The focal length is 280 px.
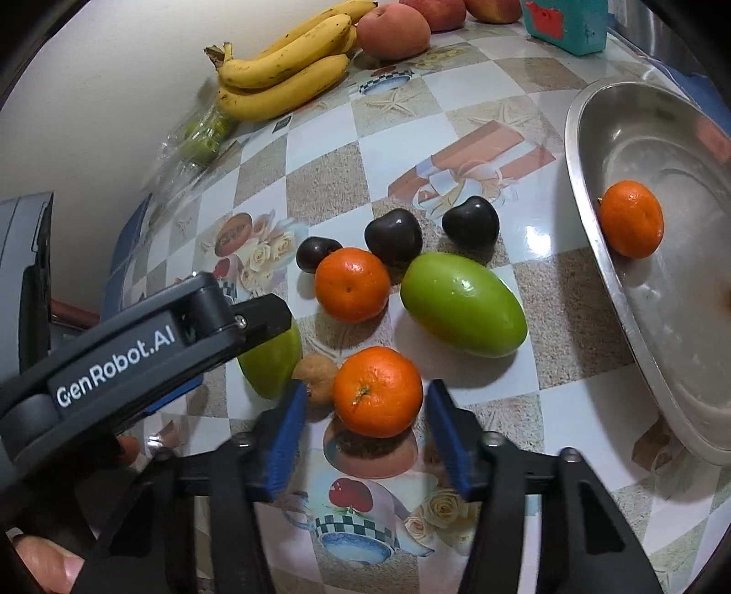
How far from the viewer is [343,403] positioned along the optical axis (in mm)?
108

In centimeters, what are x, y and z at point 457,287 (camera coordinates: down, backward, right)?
(-1.0, -9.8, 3.4)

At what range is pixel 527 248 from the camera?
0.117 m

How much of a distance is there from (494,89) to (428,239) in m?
0.136

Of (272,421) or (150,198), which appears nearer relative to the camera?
(272,421)

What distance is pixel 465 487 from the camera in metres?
0.062

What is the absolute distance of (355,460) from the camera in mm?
132

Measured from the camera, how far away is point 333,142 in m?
0.185

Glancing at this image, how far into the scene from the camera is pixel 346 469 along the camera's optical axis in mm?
132

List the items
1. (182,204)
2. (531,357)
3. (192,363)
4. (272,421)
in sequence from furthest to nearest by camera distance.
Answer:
(182,204) > (531,357) > (272,421) > (192,363)

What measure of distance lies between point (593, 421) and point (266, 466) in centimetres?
13.2

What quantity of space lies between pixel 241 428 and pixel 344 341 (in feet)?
0.332

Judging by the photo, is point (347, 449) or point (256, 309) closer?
point (256, 309)

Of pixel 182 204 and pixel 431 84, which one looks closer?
pixel 431 84

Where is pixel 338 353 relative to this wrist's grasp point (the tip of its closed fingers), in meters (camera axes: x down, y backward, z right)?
(-0.015, -0.021, -0.015)

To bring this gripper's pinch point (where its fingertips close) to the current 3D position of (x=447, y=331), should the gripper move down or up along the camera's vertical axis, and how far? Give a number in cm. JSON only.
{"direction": "up", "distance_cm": 3.0}

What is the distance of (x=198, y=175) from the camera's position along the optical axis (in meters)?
0.298

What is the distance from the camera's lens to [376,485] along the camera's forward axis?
4.84 inches

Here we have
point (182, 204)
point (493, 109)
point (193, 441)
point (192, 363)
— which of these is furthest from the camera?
point (182, 204)

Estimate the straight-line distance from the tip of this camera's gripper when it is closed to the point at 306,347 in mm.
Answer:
49

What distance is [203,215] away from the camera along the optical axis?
253 millimetres

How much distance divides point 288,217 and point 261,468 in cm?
17.0

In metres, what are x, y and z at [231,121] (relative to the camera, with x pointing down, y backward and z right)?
(-0.256, -0.277, -0.176)

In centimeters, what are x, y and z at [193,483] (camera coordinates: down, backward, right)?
(5.0, -6.0, -5.1)

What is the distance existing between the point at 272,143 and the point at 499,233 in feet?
0.736

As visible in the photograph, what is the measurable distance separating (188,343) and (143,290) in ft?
1.147

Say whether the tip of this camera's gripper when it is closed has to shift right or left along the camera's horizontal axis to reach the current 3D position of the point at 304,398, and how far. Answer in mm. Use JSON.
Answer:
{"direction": "left", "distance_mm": 26}
